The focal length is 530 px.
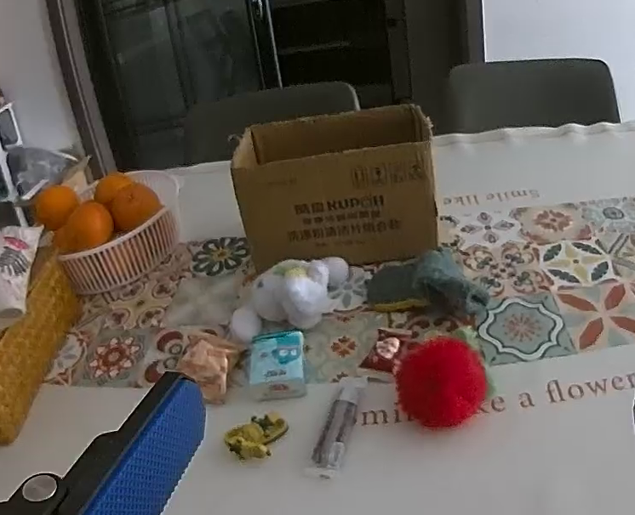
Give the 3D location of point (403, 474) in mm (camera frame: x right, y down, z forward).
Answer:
(63, 176, 395)

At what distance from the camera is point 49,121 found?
190.2 cm

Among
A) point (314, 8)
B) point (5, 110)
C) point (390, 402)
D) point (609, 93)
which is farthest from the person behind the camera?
point (314, 8)

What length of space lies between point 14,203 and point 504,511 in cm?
208.1

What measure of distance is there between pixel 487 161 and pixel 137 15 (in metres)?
1.54

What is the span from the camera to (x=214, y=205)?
2.844 ft

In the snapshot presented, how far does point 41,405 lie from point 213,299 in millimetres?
256

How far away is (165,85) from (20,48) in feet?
2.17

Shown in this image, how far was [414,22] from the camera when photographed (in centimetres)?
178.5

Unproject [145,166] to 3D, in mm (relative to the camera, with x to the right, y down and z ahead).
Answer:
(-734, -364, 2103)

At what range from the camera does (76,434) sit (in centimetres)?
49.1

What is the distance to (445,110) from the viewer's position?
0.98 metres

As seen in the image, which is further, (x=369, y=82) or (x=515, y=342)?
(x=369, y=82)

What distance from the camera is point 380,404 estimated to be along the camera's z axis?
1.520ft

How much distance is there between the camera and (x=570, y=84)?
927 mm

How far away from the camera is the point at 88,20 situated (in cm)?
176.2

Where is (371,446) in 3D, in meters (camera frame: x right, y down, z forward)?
(0.041, 0.161, 0.425)

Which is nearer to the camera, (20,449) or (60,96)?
(20,449)

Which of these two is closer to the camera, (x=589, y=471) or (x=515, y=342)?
(x=589, y=471)

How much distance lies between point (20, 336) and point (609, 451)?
60.9 centimetres

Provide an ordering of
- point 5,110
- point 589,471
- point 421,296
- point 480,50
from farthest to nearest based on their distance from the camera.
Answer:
point 5,110, point 480,50, point 421,296, point 589,471

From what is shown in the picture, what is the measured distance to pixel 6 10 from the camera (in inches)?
65.30

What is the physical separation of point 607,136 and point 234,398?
787 millimetres
